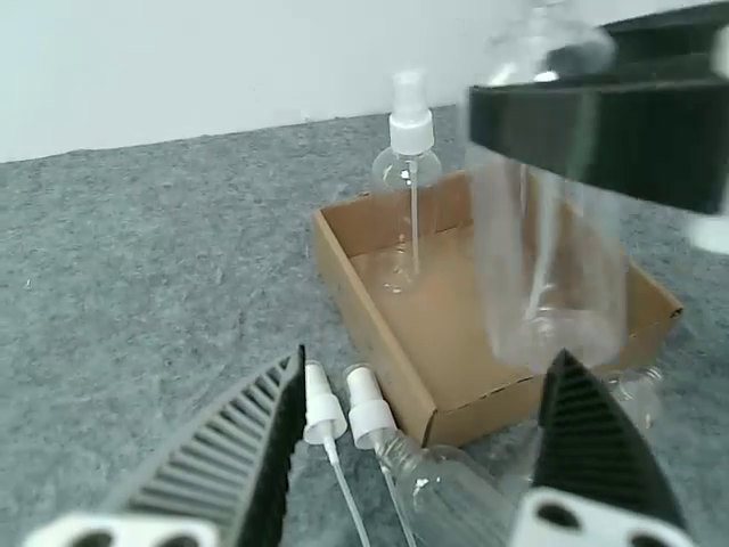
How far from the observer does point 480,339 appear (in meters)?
0.323

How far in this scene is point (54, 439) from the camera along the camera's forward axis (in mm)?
275

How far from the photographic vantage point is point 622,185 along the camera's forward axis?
99mm

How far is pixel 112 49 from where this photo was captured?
418 mm

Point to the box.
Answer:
(376, 309)

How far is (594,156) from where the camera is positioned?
0.333 feet

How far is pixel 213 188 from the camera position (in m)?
0.431

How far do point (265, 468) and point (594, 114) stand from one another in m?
0.088

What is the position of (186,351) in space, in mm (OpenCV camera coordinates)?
(-108, 46, 314)

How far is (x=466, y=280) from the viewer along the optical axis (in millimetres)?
356

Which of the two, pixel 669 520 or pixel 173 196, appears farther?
pixel 173 196

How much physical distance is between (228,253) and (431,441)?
0.205 m

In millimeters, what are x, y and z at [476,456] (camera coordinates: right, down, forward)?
(60, 95, 271)

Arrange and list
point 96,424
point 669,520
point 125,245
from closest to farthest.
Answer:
point 669,520 → point 96,424 → point 125,245

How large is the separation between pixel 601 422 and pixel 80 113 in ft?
1.585

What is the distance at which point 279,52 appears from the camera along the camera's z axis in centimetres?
45.8

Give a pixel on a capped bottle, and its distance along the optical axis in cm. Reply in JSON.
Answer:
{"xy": [412, 150], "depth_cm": 27.5}

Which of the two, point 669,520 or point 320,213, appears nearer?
point 669,520

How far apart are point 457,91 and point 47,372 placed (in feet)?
1.453
